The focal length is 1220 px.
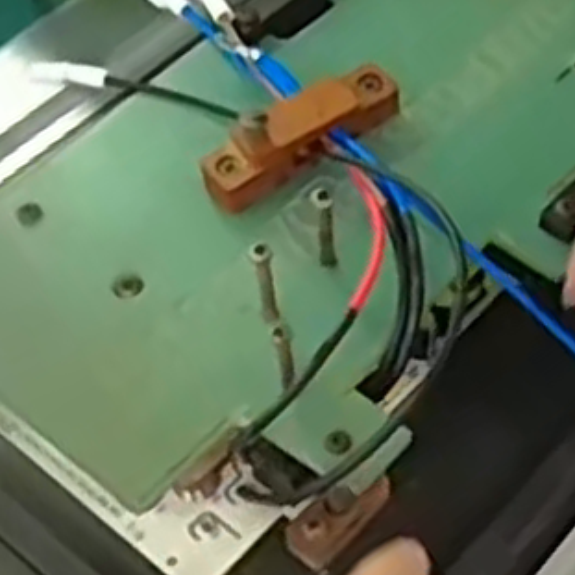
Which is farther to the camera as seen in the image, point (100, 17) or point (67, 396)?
point (100, 17)

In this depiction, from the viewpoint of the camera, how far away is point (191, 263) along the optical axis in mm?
323

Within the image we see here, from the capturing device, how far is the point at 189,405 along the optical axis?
0.301m

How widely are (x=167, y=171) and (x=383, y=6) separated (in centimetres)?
9.1

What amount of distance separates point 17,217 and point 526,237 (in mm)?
137

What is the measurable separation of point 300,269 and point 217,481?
63 millimetres

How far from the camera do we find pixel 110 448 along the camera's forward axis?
0.295 meters

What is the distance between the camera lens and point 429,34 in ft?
1.224

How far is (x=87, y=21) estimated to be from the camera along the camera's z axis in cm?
40.9

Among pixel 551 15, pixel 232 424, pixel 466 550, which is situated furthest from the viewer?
pixel 551 15

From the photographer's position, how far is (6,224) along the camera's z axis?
33.5 cm

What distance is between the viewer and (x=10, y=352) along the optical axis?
0.312m

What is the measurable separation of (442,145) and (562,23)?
6.3cm

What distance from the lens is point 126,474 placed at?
29.2 centimetres

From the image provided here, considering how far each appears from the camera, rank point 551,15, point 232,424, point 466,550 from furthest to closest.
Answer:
point 551,15
point 466,550
point 232,424

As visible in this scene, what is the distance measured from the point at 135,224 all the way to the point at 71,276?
22 millimetres

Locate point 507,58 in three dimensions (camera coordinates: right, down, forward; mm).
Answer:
(66, -68, 365)

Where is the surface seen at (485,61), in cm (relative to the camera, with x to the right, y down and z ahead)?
(5.9, -6.7, 36.5)

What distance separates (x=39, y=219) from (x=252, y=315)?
6.7 centimetres

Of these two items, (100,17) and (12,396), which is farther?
(100,17)

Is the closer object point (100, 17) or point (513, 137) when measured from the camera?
point (513, 137)

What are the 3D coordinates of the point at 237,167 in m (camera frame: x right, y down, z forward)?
(-0.013, -0.032, 0.328)

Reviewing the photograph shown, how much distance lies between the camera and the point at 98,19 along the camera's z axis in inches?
16.09
